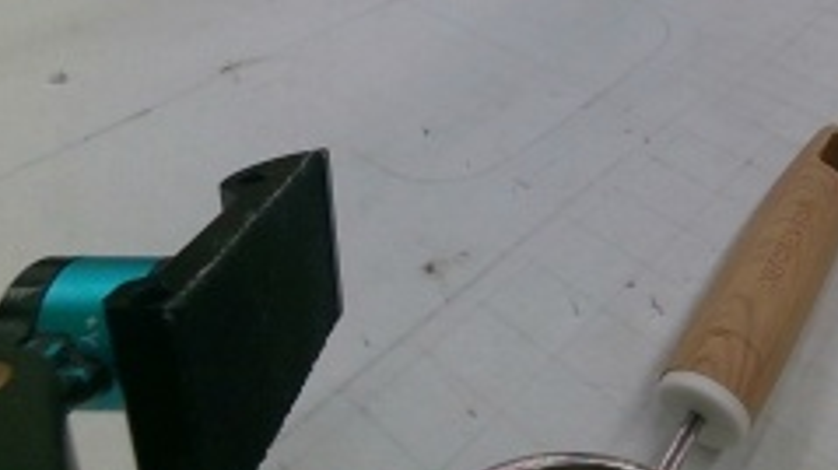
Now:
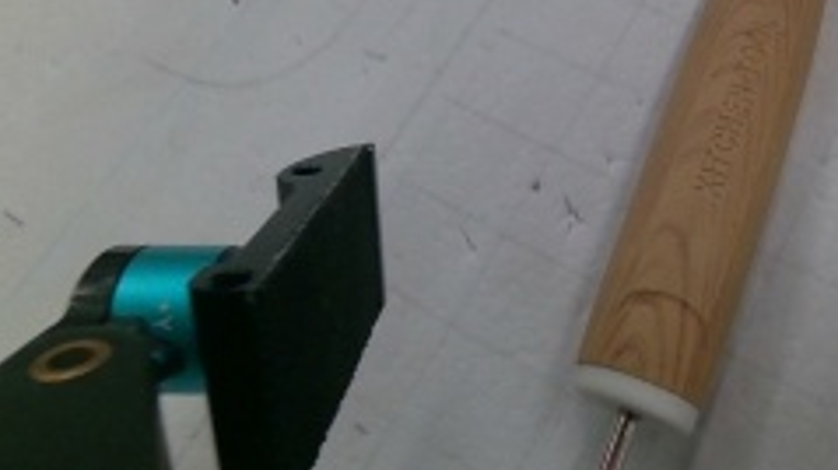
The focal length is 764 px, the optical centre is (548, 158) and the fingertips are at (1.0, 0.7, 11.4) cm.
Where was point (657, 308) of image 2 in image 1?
[728, 340]
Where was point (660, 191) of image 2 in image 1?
[733, 275]
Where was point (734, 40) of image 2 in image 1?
[790, 206]
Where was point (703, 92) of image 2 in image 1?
[766, 230]
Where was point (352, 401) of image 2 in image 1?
[468, 393]
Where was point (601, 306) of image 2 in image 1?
[684, 340]
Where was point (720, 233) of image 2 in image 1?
[775, 308]
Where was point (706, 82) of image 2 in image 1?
[769, 225]
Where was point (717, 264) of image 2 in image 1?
[772, 326]
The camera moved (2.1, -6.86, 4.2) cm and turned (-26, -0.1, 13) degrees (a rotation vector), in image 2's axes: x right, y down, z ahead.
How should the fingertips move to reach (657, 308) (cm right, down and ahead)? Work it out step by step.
Same point in image 1: (728, 340)
Lens distortion: small
With the camera's turn undone = (728, 340) rotated by (26, 0.1, -13) degrees = (728, -56)
Disparity in y = -56 - 308 = -364 px
Pixels from centre = -56 - 158 = -214 px
Depth = (focal length * move down - pixels from centre * move ahead) / disparity = (764 * (-6.86) - (-214) * 4.2) / (-364) = (-5241.04 - (-898.8)) / (-364) = -4342.24 / (-364) = 11.9 cm
Right of the camera = (x - centre x) * depth / focal length = (657 - 548) * 11.9 / 764 = 1.7 cm
Down from the camera = (y - centre y) * depth / focal length = (308 - 158) * 11.9 / 764 = 2.3 cm
From the fingertips = (right, down, depth) - fingertips = (1.7, 2.3, 11.9) - (1.0, 0.7, 11.4) = (0.7, 1.6, 0.5) cm
Between the fingers? maybe
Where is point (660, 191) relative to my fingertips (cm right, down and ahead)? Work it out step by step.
Same point in image 1: (733, 275)
Lens distortion: small
With the camera's turn undone = (733, 275) rotated by (26, 0.1, -13) degrees = (725, -125)
Disparity in y = -125 - 191 = -316 px
Pixels from centre = -125 - 158 = -283 px
Depth = (focal length * move down - pixels from centre * move ahead) / disparity = (764 * (-6.86) - (-283) * 4.2) / (-316) = (-5241.04 - (-1188.6)) / (-316) = -4052.44 / (-316) = 12.8 cm
Right of the camera = (x - centre x) * depth / focal length = (660 - 548) * 12.8 / 764 = 1.9 cm
Down from the camera = (y - centre y) * depth / focal length = (191 - 158) * 12.8 / 764 = 0.6 cm
From the fingertips = (right, down, depth) - fingertips = (1.9, 0.6, 12.8) - (1.0, 0.7, 11.4) = (0.9, -0.1, 1.4) cm
Between the fingers? maybe
